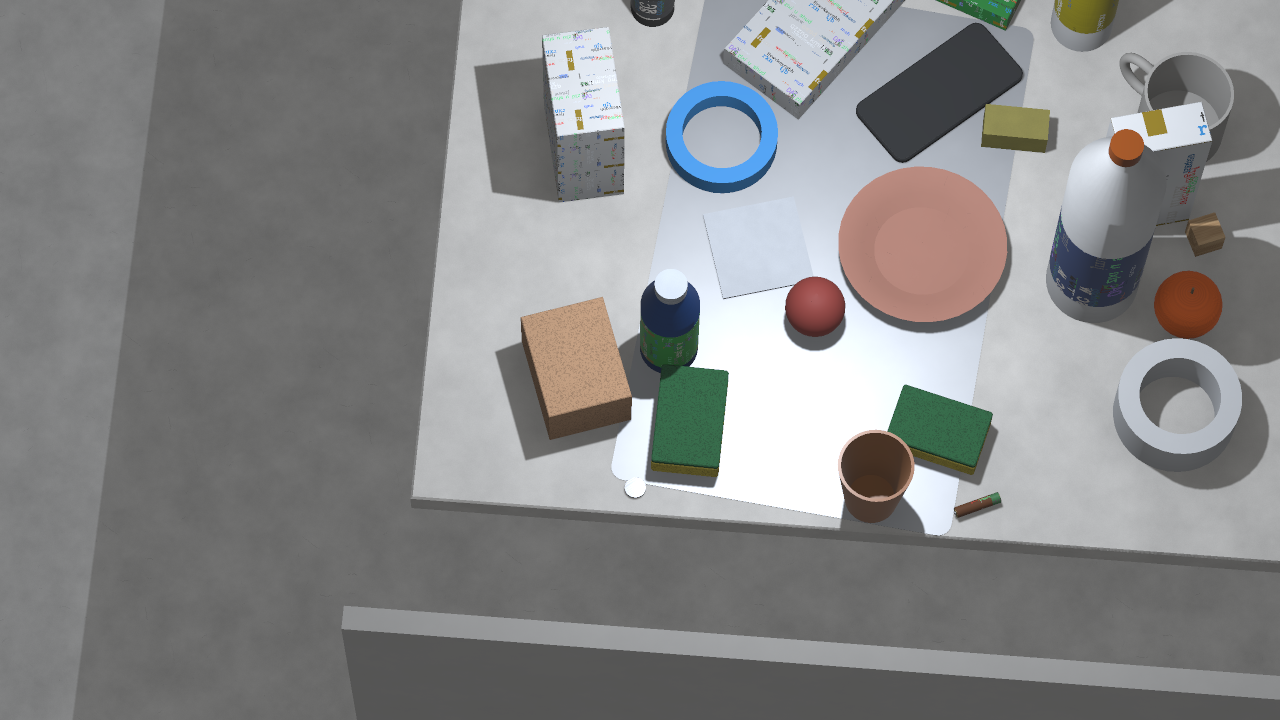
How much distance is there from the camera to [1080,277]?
165.27 inches

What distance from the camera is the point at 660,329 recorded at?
416.4cm

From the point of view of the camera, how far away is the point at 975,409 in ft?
13.86

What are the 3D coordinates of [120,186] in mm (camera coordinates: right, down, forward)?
(-601, -201, 5241)

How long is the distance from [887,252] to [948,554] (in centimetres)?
84.6

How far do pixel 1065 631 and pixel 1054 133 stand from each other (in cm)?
86.8

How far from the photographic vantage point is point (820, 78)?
4.34 meters

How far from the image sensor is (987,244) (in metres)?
4.30

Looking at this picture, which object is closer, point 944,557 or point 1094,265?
point 1094,265

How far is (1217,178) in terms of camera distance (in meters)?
4.34

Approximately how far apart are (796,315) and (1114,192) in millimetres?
354

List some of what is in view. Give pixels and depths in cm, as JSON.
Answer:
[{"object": "box", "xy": [583, 114], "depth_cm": 419.4}]

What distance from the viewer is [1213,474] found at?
4.23 m

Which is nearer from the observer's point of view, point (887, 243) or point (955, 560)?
point (887, 243)

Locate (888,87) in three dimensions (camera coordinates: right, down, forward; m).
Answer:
(0.239, -0.262, 4.366)

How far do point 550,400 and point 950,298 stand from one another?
40.0cm

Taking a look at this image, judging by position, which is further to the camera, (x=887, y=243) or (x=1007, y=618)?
(x=1007, y=618)

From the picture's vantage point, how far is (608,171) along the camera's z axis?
427.7cm
